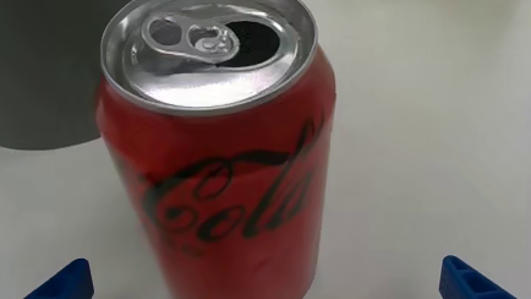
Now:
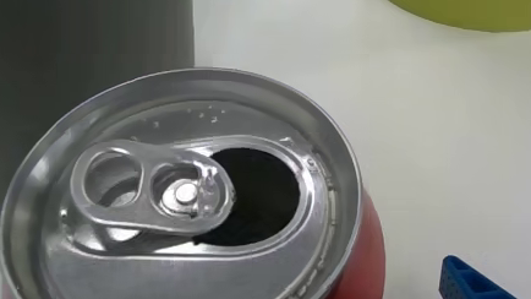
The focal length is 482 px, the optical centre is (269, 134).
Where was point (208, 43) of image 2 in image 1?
hidden
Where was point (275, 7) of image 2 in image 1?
out of view
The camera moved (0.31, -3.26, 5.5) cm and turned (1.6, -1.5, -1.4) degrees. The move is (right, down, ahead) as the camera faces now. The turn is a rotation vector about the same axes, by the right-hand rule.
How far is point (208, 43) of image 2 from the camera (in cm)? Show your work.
Match in image 1: hidden, so can't triangulate
Depth ≈ 30.5 cm
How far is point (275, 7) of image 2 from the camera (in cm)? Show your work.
Match in image 1: out of view, so can't triangulate
Depth ≈ 33.3 cm
